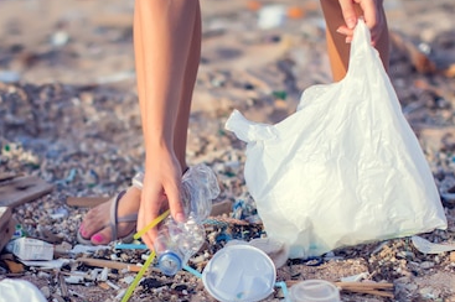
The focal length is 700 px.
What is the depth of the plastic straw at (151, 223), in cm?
247.3
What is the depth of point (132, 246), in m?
2.947
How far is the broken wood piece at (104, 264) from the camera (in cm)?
279.7
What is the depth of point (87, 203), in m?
3.412
